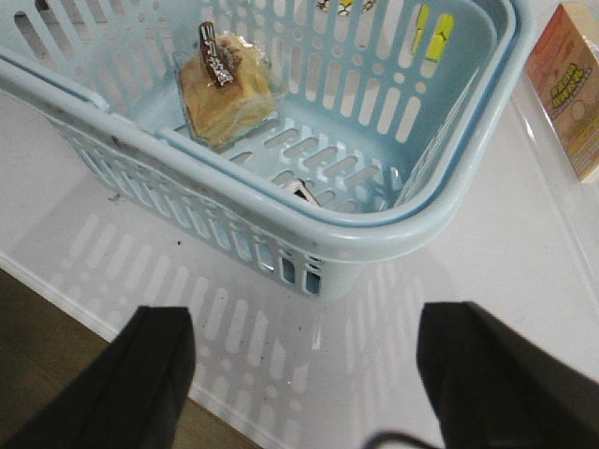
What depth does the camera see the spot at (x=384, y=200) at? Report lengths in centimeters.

The spot at (x=384, y=200) sits about 41.9 centimeters away.

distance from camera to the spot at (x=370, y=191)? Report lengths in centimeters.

42.3 centimeters or so.

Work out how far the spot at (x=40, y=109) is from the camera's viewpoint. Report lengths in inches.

Looks like 9.6 inches.

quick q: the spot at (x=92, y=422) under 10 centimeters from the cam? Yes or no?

Yes.

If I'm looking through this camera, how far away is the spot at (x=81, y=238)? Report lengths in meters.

I'd say 0.395 meters.

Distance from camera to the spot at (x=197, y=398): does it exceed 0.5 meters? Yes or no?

No.

